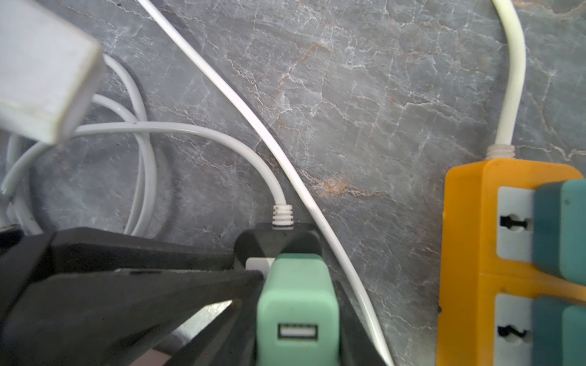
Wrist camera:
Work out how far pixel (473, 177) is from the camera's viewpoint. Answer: 11.4 centimeters
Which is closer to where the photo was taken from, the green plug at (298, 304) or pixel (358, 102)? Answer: the green plug at (298, 304)
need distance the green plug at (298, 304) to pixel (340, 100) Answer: 12.8 centimeters
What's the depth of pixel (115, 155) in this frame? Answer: 16.0 centimeters
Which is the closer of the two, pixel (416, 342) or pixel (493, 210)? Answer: pixel (493, 210)
